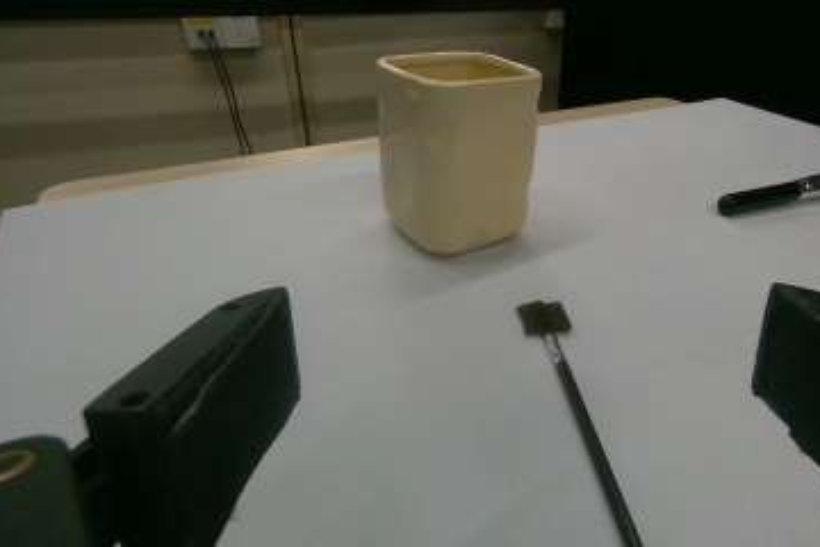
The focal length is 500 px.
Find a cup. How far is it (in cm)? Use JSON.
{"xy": [456, 96], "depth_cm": 25.7}
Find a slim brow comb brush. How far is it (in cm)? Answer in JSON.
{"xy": [545, 317], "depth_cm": 27.1}
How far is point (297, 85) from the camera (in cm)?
140.9
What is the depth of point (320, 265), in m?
0.306
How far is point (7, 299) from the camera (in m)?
0.267
